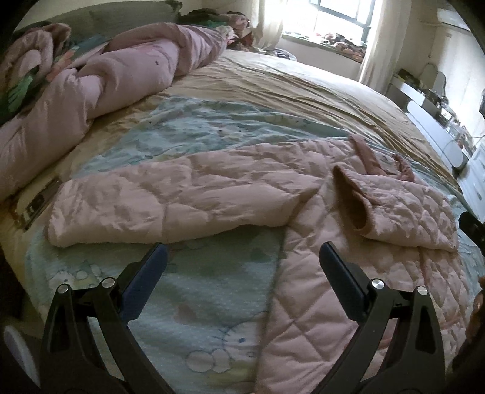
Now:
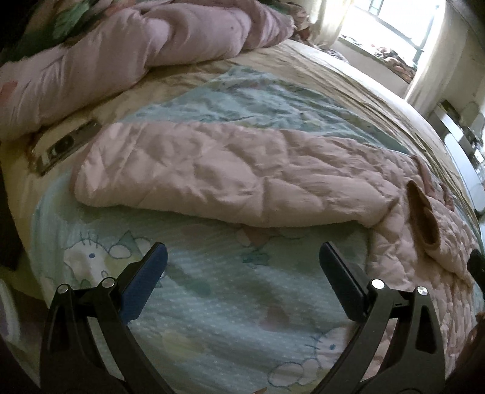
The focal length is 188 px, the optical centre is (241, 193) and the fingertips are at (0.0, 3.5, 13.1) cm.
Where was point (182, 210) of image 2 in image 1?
[111, 240]
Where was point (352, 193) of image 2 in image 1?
[241, 200]
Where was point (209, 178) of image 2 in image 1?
[124, 214]
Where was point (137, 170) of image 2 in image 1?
[82, 217]
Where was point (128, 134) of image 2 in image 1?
[77, 189]
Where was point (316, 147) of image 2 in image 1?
[217, 163]
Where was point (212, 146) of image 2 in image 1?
[129, 187]
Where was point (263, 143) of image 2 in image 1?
[169, 174]
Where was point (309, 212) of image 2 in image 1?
[197, 225]
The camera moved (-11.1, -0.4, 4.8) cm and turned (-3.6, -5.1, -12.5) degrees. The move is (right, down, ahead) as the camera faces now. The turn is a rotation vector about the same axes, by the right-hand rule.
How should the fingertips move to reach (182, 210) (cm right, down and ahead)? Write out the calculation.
Match in image 1: (111, 240)
Lens distortion: too large to triangulate
Depth by eye ≈ 17.5 cm
Right of the camera ≈ -5.8 cm
Down from the camera ≈ 1.7 cm
Offset = (right, down, depth) - fingertips = (-5.8, 1.7, 17.5) - (0.0, 3.5, 13.1) = (-5.8, -1.8, 4.4) cm
Between the fingers? no
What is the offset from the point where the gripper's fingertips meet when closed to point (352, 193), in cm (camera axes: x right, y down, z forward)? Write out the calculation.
Match in image 1: (241, 200)
Lens distortion: too large to triangulate
Depth by eye ≈ 19.4 cm
Right of the camera ≈ 13.0 cm
Down from the camera ≈ 0.0 cm
Offset = (right, down, depth) - fingertips = (13.0, 0.0, 19.4) - (0.0, 3.5, 13.1) = (13.0, -3.5, 6.3) cm
Between the fingers? no
